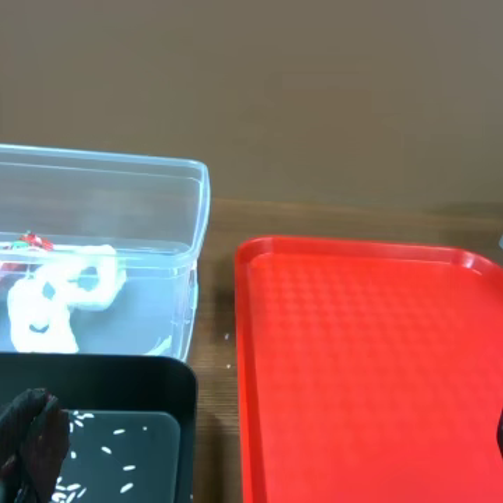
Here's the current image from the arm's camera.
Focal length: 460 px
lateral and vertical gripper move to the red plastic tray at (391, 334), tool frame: right 4 inches, then down 7 inches
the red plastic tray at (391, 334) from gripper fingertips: 13 inches
